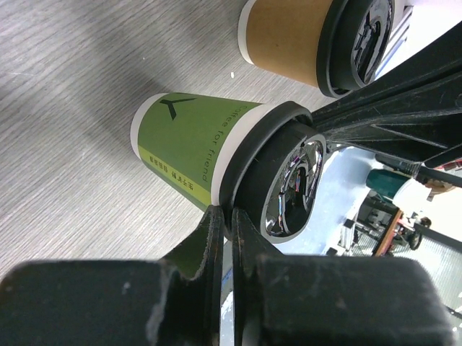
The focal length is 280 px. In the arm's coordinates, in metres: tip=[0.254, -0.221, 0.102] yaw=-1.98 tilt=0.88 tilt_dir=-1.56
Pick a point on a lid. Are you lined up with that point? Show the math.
Lid: at (356, 29)
Going straight down, the gripper lands at: (185, 186)
Offset right in the image ≈ 0.127 m
Offset up in the image ≈ 0.078 m
Image right, in the arm's axes = (cos(yaw), sin(yaw)) = (cos(-1.98), sin(-1.98)) = (-0.398, -0.917)
Image up, in the arm's axes = (-sin(yaw), cos(yaw)) = (0.917, -0.398)
Move = offset right × image right + offset up × image up = 0.127 × (-0.398, -0.917) + 0.078 × (0.917, -0.398) = (0.021, -0.148) m
Goal = tip + move = (0.254, -0.221) + (0.021, -0.148) = (0.275, -0.369) m
Distance to move = √(0.021² + (-0.148)²) = 0.149 m
Lined up (within 0.02 m)? 0.149 ≥ 0.02, so no
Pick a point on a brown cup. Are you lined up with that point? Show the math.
Brown cup: at (326, 45)
Going straight down, the gripper lands at: (185, 186)
Offset right in the image ≈ 0.114 m
Offset up in the image ≈ 0.068 m
Image right, in the arm's axes = (cos(yaw), sin(yaw)) = (cos(-1.98), sin(-1.98)) = (-0.398, -0.917)
Image up, in the arm's axes = (-sin(yaw), cos(yaw)) = (0.917, -0.398)
Move = offset right × image right + offset up × image up = 0.114 × (-0.398, -0.917) + 0.068 × (0.917, -0.398) = (0.017, -0.132) m
Goal = tip + move = (0.254, -0.221) + (0.017, -0.132) = (0.271, -0.353) m
Distance to move = √(0.017² + (-0.132)²) = 0.133 m
Lined up (within 0.02 m)? 0.133 ≥ 0.02, so no
